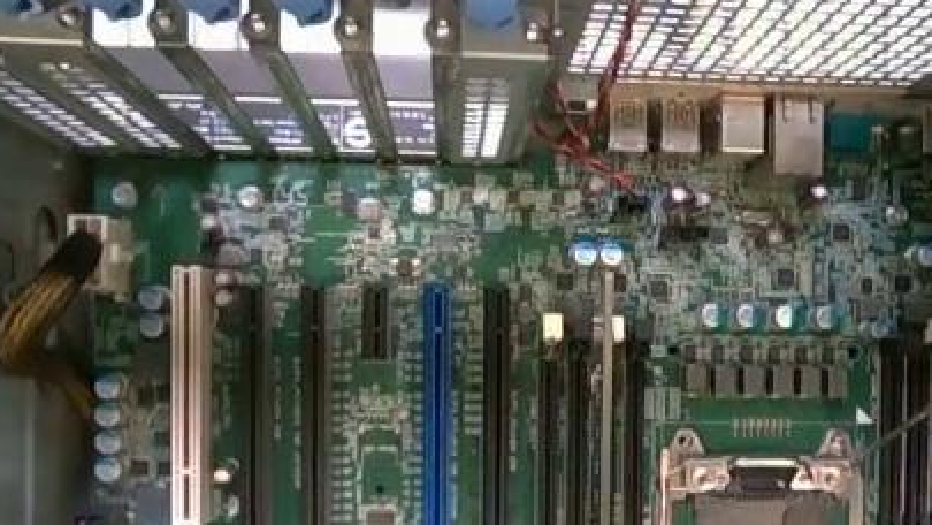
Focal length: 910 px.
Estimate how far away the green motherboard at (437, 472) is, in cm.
31.9
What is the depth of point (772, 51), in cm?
25.6
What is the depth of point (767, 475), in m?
0.324
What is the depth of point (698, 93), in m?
0.293
